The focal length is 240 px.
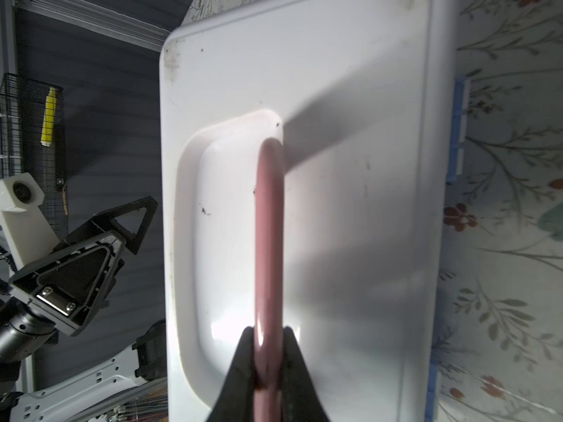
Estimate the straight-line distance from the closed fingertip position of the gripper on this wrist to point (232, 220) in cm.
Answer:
5.2

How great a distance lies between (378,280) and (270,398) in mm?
58

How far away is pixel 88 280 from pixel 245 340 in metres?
0.19

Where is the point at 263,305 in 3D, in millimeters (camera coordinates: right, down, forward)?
(-6, 28, 74)

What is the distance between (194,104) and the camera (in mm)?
111

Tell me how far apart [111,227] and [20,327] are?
0.12m

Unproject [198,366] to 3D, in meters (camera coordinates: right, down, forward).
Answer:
(-0.045, 0.079, 0.128)

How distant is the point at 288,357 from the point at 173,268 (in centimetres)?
8.0

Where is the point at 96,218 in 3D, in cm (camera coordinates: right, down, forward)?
(-22.8, 0.8, 27.9)

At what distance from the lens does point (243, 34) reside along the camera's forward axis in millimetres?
98

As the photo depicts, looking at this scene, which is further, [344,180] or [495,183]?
[495,183]

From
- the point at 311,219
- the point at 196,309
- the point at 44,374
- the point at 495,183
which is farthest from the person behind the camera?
the point at 44,374

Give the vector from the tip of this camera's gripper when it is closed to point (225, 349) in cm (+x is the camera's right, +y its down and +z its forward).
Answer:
(-2.4, 2.0, 3.0)

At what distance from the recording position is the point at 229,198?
114 mm

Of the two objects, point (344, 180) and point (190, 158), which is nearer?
point (344, 180)

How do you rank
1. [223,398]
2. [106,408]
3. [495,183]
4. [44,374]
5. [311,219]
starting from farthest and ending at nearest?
[44,374] → [106,408] → [495,183] → [311,219] → [223,398]

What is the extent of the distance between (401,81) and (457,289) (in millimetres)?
155

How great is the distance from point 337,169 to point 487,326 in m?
0.16

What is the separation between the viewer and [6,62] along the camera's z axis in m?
0.52

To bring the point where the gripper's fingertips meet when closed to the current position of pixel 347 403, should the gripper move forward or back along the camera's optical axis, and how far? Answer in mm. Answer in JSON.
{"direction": "forward", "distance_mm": 17}

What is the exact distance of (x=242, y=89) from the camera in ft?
0.33

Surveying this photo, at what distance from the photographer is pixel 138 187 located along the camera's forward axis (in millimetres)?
717

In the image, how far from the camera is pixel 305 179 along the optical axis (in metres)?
0.10

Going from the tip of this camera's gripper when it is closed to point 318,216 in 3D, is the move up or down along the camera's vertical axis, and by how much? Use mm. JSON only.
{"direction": "up", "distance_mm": 46}

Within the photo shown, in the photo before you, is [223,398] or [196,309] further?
[196,309]

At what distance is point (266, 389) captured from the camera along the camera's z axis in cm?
7.3

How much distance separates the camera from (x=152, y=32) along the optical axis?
0.69 meters
